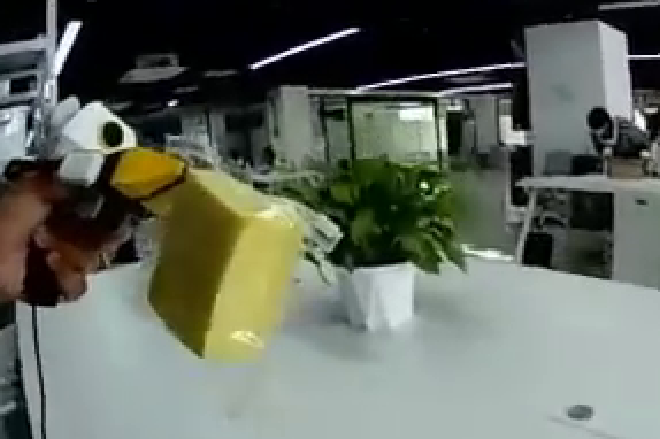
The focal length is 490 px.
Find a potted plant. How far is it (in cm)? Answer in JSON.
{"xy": [392, 212], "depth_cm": 83.0}
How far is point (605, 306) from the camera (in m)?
0.92
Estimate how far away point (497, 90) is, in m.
5.55
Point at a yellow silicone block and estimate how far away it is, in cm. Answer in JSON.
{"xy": [233, 247], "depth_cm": 21.6}
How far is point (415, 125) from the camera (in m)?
5.51
